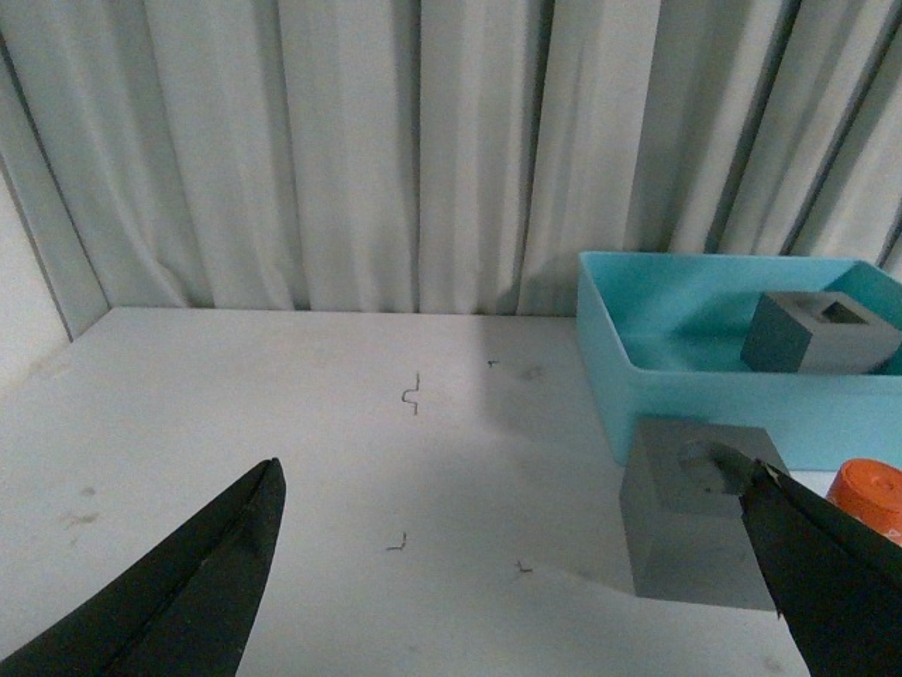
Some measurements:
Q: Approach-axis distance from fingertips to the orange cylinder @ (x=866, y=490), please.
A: about 7.0 inches
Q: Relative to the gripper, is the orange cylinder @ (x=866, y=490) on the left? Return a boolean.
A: false
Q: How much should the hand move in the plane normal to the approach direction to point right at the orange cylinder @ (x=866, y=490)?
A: right 9.8 inches, down 7.1 inches
